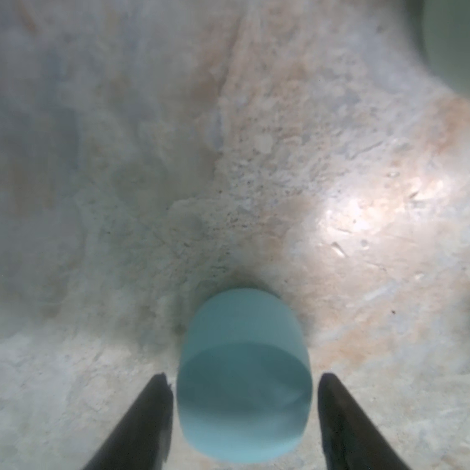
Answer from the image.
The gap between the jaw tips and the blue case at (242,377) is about 2.3 cm.
